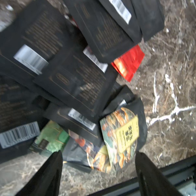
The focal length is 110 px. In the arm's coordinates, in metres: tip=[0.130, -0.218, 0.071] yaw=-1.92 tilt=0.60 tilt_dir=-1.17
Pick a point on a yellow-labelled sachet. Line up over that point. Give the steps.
Yellow-labelled sachet: at (127, 133)
Spot straight below the gripper: (87, 139)
Offset right in the picture: about 0.061 m
Offset up in the picture: about -0.007 m, ignoring height (the point only appears above the landing spot because of the viewpoint)
Picture right, in the arm's axes = (cos(yaw), sin(yaw)) = (cos(-1.92), sin(-1.92)) = (-0.342, -0.940)
Picture up, in the arm's axes = (-sin(yaw), cos(yaw)) = (0.940, -0.342)
Move = offset right * picture right + offset up * picture up = 0.061 * (-0.342, -0.940) + (-0.007) * (0.940, -0.342) = (-0.027, -0.055) m
New position = tip + move = (0.130, -0.218) + (-0.027, -0.055) = (0.103, -0.273) m
Distance to move = sqrt((-0.027)^2 + (-0.055)^2) = 0.061 m
Lined up before moving (within 0.02 m)? 0.061 >= 0.02, so no
